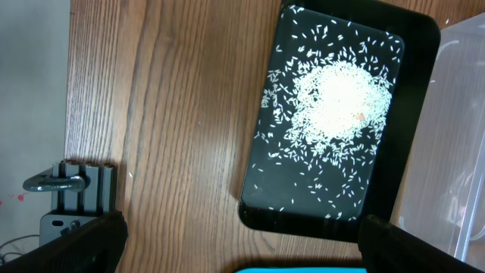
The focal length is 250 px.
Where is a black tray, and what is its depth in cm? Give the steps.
Pixel: (304, 212)
Endpoints: (261, 103), (413, 135)
Apparent size = √((413 − 261)² + (135 − 103)²) = 155 px
Actual size ≈ 18.4 cm
Depth = focal length × actual size / apparent size = 250 × 18.4 / 155 = 29.7 cm
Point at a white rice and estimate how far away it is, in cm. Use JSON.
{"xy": [342, 98], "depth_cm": 30.6}
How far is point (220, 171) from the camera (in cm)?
30.2
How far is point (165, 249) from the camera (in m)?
0.31
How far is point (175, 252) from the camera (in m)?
0.31
